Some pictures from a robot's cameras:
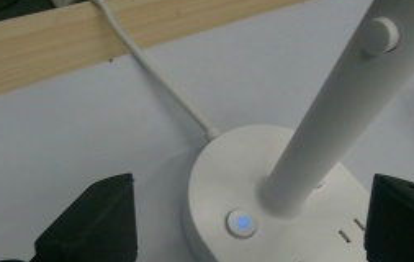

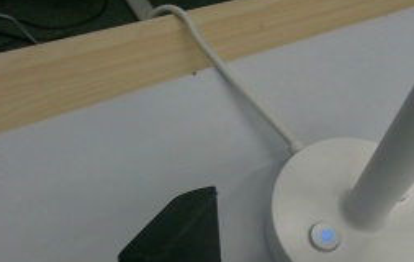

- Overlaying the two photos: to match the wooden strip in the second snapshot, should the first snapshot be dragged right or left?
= right
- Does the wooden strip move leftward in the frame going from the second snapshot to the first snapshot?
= yes
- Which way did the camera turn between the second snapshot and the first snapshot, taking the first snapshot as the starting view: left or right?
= left
